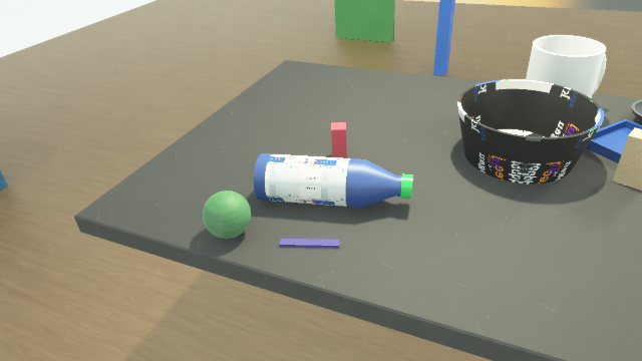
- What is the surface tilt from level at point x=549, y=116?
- about 76 deg
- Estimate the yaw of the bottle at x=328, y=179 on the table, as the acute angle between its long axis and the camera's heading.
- about 77 deg
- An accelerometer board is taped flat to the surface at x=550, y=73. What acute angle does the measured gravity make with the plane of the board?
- about 0 deg
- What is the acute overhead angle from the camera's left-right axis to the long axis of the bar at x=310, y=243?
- about 5 deg
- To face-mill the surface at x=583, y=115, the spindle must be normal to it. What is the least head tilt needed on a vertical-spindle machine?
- about 77 deg
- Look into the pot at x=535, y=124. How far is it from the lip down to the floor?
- about 7.5 cm
